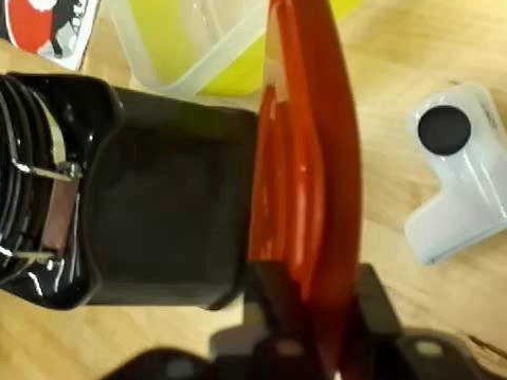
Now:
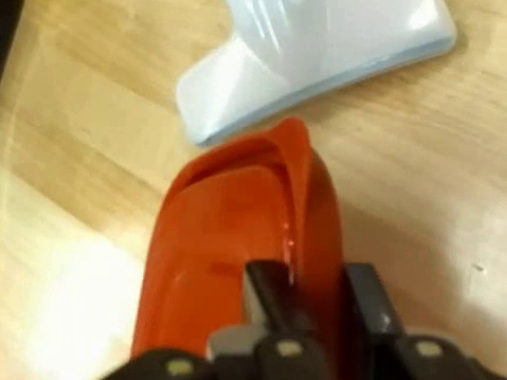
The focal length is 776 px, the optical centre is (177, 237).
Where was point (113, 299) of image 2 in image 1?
hidden
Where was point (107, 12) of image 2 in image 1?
hidden
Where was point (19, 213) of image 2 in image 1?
hidden
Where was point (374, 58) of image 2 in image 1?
out of view
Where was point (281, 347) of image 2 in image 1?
on the gripper
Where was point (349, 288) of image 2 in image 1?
on the gripper
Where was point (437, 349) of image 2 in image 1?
on the gripper
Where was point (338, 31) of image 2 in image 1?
out of view
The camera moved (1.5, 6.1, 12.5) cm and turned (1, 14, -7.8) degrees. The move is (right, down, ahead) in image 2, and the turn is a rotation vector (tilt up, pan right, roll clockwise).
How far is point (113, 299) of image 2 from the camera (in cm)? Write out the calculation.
Match in image 1: hidden, so can't triangulate
Estimated depth: about 29.2 cm
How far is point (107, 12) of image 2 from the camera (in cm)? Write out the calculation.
Match in image 1: hidden, so can't triangulate
Estimated depth: about 31.0 cm
